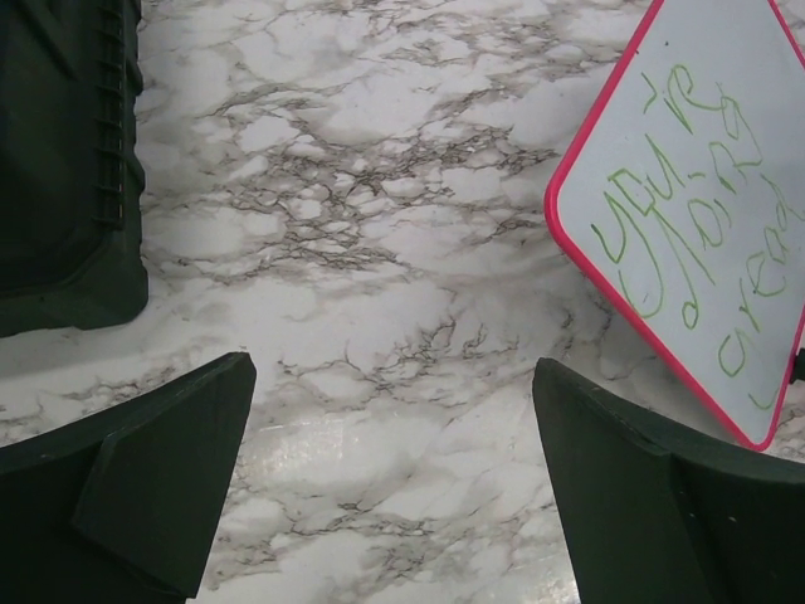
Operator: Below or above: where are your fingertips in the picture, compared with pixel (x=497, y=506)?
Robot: above
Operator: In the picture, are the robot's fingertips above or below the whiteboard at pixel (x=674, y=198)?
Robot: below
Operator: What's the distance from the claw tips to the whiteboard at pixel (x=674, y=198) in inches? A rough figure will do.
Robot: 11 inches
